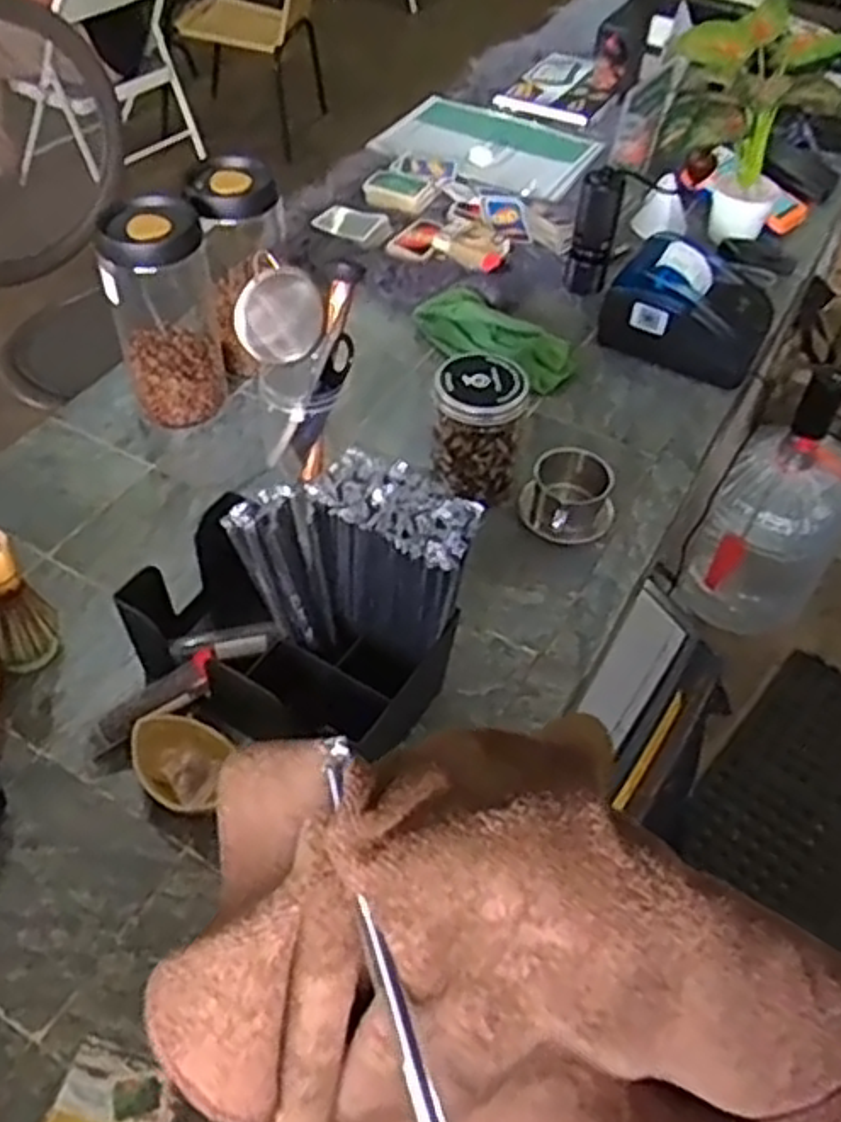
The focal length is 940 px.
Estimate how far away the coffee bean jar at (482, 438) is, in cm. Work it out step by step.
Edge pixels: (482, 353), (482, 503)
Physical span ≈ 14.6 cm
Span in the image = 503 - 353 = 150 px
Distance from the camera = focal length * physical span / span in the image = 940 * 14.6 / 150 = 91.5 cm
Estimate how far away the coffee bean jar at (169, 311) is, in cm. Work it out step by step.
Edge pixels: (140, 196), (182, 429)
Physical span ≈ 24.6 cm
Span in the image = sqrt((182 - 140)^2 + (429 - 196)^2) = 237 px
Distance from the camera = focal length * physical span / span in the image = 940 * 24.6 / 237 = 97.6 cm
